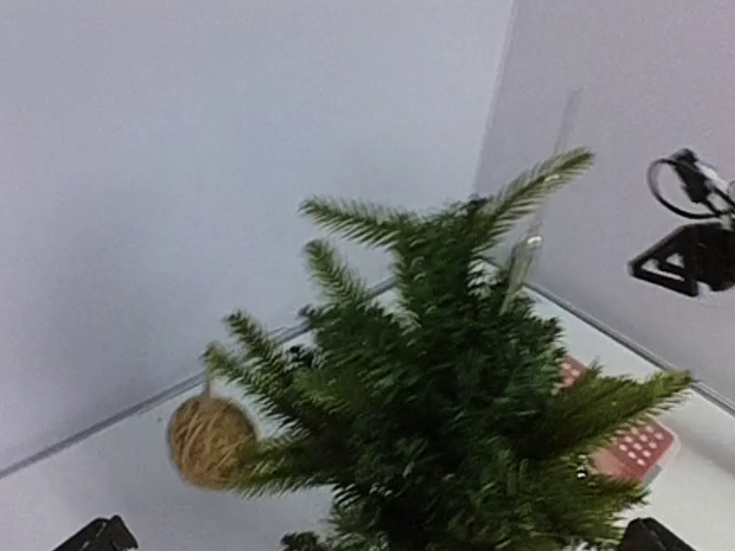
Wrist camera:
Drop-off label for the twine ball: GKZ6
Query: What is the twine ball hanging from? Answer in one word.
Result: Tree
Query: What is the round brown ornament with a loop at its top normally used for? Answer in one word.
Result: Decoration
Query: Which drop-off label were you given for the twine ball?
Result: The drop-off label for the twine ball is GKZ6.
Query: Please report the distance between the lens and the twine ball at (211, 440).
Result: 28.8 cm
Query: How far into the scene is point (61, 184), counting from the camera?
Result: 46.0 cm
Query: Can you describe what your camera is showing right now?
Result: A small green artificial fir tree stands on a white surface with a brown twine ball hanging at its left, a red item with pale dots partly hidden behind it, and a black device with a cable at the right edge.
